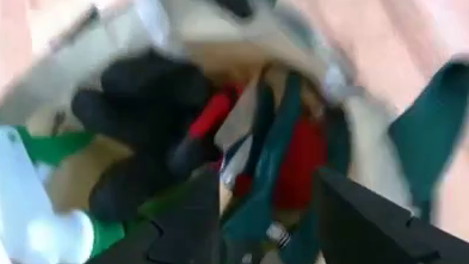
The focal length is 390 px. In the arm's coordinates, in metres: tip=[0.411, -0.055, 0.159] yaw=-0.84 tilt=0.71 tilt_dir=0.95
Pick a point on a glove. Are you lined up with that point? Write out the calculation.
Glove: at (140, 128)
Going straight down, the gripper lands at: (280, 209)
Offset right in the picture ~ -0.058 m
Offset up in the picture ~ 0.033 m
Picture right, in the arm's axes = (cos(yaw), sin(yaw)) = (cos(-0.84), sin(-0.84)) = (0.667, -0.745)
Picture up, in the arm's axes = (-sin(yaw), cos(yaw)) = (0.745, 0.667)
Move = offset right * picture right + offset up * picture up = -0.058 * (0.667, -0.745) + 0.033 * (0.745, 0.667) = (-0.014, 0.065) m
New position = tip + move = (0.411, -0.055) + (-0.014, 0.065) = (0.397, 0.010) m
Distance to move = sqrt((-0.014)**2 + 0.065**2) = 0.066 m
Lined up (within 0.02 m)? 0.066 >= 0.02, so no
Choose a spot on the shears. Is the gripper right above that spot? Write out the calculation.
Shears: at (252, 252)
Going straight down, the gripper lands at: (280, 209)
Offset right in the picture ~ -0.014 m
Offset up in the picture ~ -0.020 m
Picture right, in the arm's axes = (cos(yaw), sin(yaw)) = (cos(-0.84), sin(-0.84)) = (0.667, -0.745)
Picture up, in the arm's axes = (-sin(yaw), cos(yaw)) = (0.745, 0.667)
Move = offset right * picture right + offset up * picture up = -0.014 * (0.667, -0.745) + (-0.020) * (0.745, 0.667) = (-0.024, -0.003) m
New position = tip + move = (0.411, -0.055) + (-0.024, -0.003) = (0.387, -0.058) m
Distance to move = sqrt((-0.024)**2 + (-0.003)**2) = 0.024 m
Lined up (within 0.02 m)? 0.024 >= 0.02, so no
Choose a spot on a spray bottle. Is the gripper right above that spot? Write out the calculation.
Spray bottle: at (2, 192)
Going straight down, the gripper lands at: (280, 209)
Offset right in the picture ~ -0.086 m
Offset up in the picture ~ 0.000 m
Picture right, in the arm's axes = (cos(yaw), sin(yaw)) = (cos(-0.84), sin(-0.84)) = (0.667, -0.745)
Picture up, in the arm's axes = (-sin(yaw), cos(yaw)) = (0.745, 0.667)
Move = offset right * picture right + offset up * picture up = -0.086 * (0.667, -0.745) + 0.000 * (0.745, 0.667) = (-0.057, 0.064) m
New position = tip + move = (0.411, -0.055) + (-0.057, 0.064) = (0.354, 0.009) m
Distance to move = sqrt((-0.057)**2 + 0.064**2) = 0.086 m
Lined up (within 0.02 m)? 0.086 >= 0.02, so no
